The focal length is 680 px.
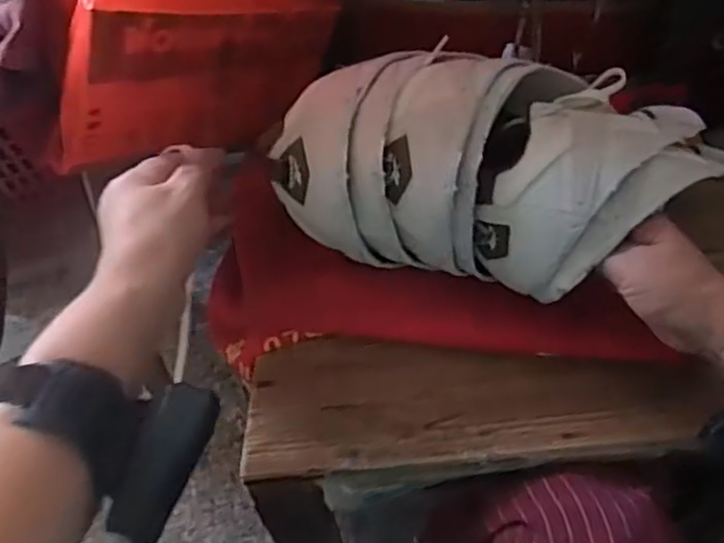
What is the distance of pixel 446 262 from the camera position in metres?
0.465

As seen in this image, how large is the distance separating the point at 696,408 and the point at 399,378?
199 mm

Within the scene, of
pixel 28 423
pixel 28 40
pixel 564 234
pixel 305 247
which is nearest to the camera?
pixel 28 423

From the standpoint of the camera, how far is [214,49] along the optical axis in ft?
1.579

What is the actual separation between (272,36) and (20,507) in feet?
1.116

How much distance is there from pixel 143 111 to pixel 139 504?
268mm

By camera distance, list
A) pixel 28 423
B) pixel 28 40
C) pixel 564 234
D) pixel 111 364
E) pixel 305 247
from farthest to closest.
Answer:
pixel 305 247 > pixel 28 40 > pixel 564 234 > pixel 111 364 > pixel 28 423

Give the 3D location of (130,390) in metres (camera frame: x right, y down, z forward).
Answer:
(-0.112, 0.058, 0.358)

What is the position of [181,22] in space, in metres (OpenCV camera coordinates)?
(-0.118, -0.165, 0.451)

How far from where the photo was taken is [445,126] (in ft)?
1.340

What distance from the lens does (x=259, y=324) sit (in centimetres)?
53.9

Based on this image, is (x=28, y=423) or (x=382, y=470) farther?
(x=382, y=470)

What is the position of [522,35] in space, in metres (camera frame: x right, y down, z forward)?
(0.142, -0.210, 0.572)

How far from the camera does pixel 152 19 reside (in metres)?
0.437

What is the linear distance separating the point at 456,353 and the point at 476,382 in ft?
0.082

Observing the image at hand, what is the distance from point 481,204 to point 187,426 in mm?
215

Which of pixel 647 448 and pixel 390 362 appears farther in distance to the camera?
pixel 390 362

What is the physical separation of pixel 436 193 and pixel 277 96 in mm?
192

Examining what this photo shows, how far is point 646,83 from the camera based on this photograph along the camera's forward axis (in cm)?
60.8

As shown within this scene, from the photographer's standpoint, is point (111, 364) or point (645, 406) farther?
point (645, 406)

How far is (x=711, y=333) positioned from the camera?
0.385m

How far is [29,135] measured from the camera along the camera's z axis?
52.8 cm

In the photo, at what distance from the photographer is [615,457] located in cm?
45.0
